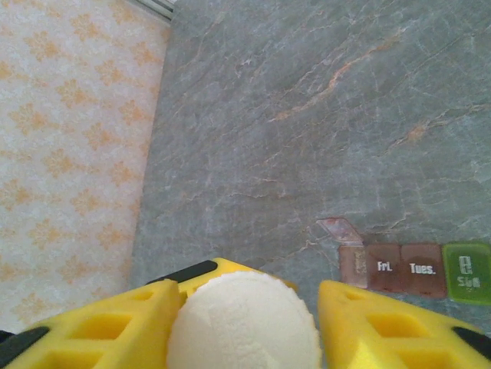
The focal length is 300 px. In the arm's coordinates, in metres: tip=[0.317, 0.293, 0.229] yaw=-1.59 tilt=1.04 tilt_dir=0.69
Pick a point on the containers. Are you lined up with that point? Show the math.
Containers: at (414, 269)
Where the gripper would land, going straight down: (249, 295)
Gap right in the image ≈ -0.016 m, ignoring height (the point only appears right of the landing spot because of the viewpoint)
Gap up in the image ≈ 0.004 m
Image right, in the arm's axes = (cos(yaw), sin(yaw)) = (cos(-1.59), sin(-1.59)) = (-0.019, -1.000)
Image up, in the arm's axes = (-sin(yaw), cos(yaw)) = (1.000, -0.019)
Move = gap right × image right + gap up × image up = -0.016 × (-0.019, -1.000) + 0.004 × (1.000, -0.019) = (0.004, 0.016) m
New position = tip + move = (0.317, 0.293) + (0.004, 0.016) = (0.321, 0.309) m
Length of the move = √(0.004² + 0.016²) = 0.016 m
Lined up (within 0.02 m)? 0.016 < 0.02, so yes
